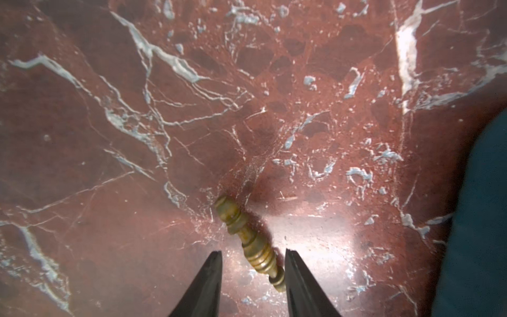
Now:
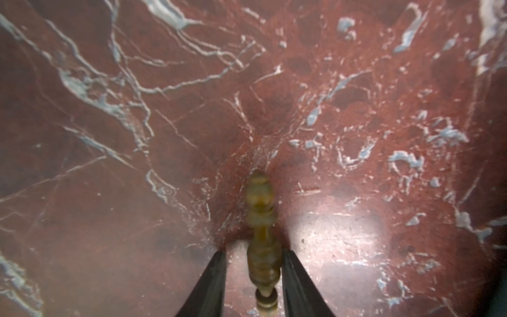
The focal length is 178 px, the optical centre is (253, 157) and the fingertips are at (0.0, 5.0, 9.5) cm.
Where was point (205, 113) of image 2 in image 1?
[210, 140]
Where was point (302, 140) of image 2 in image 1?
[282, 159]
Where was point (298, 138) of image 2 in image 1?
[279, 157]
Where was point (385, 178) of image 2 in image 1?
[345, 187]
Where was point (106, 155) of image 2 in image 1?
[134, 170]
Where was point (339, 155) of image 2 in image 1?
[310, 170]
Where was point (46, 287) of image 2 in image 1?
[74, 280]
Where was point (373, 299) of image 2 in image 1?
[344, 288]
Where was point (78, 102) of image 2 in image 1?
[117, 131]
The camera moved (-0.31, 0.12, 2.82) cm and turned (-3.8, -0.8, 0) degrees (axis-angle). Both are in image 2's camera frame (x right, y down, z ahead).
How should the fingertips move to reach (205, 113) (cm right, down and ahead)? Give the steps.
Match in image 1: (210, 140)
Lens distortion: small, but non-square pixels can throw off triangulation
Estimated depth ~ 7.9 cm
Right of the camera ~ -2.1 cm
Down from the camera ~ -1.8 cm
Offset = (right, down, depth) - fingertips = (-2.1, -1.8, 7.9) - (0.0, 5.0, 9.5) = (-2.1, -6.8, -1.6) cm
If I closed now, would that point be between the fingertips? no
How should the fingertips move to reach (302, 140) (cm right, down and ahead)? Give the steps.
Match in image 1: (282, 159)
Lens distortion: small
Corrected for the turn = (282, 159) rotated by (3.8, 0.8, 0) degrees = (285, 147)
Shift in x = 285 - 302 = -17 px
Pixels from centre = 285 - 253 = 32 px
Depth = (focal length * move right - pixels from centre * move ahead) / shift = (178 * (-0.31) - 32 * 2.82) / (-17) = (-55.18 - 90.24) / (-17) = -145.42 / (-17) = 8.6 cm
Right of the camera = (x - centre x) * depth / focal length = (302 - 253) * 8.6 / 178 = 2.4 cm
Down from the camera = (y - centre y) * depth / focal length = (140 - 157) * 8.6 / 178 = -0.8 cm
Offset = (right, down, depth) - fingertips = (2.4, -0.8, 8.6) - (0.0, 5.0, 9.5) = (2.4, -5.8, -0.9) cm
If I closed now, would that point be between the fingertips? no
